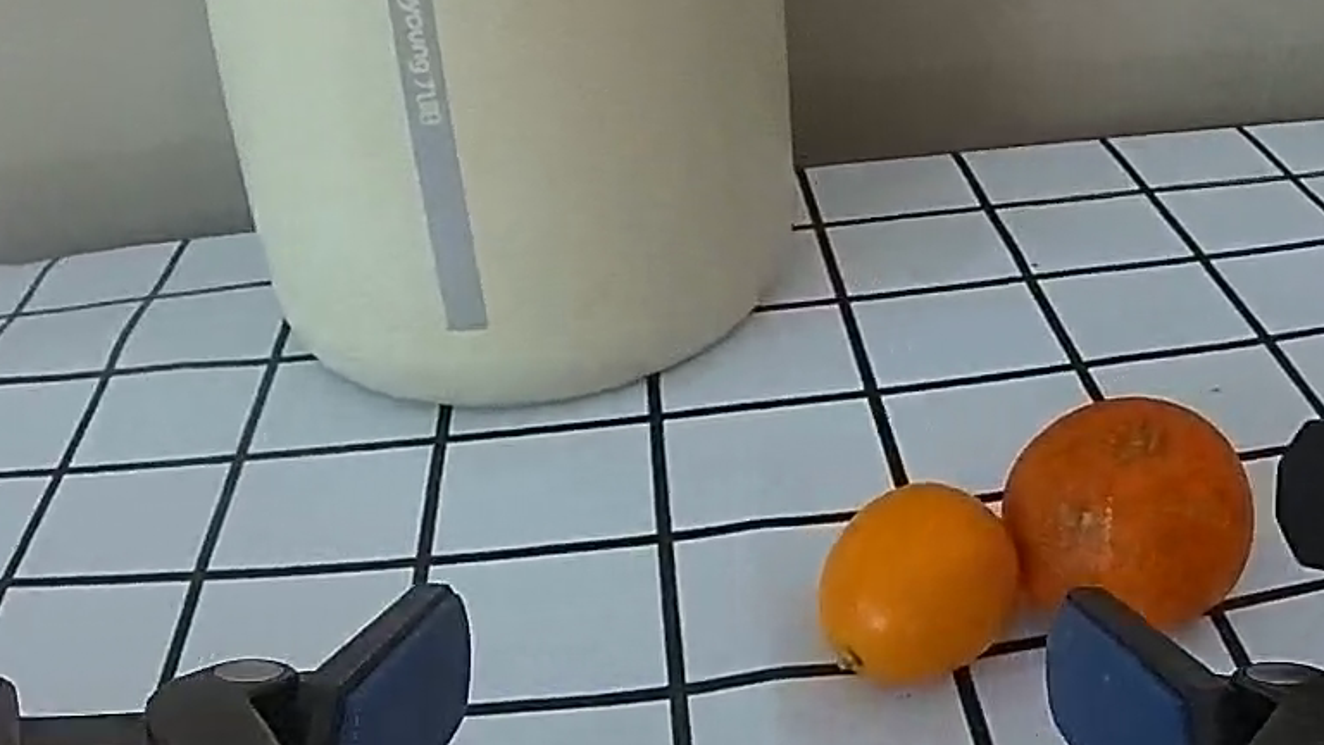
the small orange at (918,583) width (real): 3.2cm
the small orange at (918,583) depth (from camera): 19.6cm
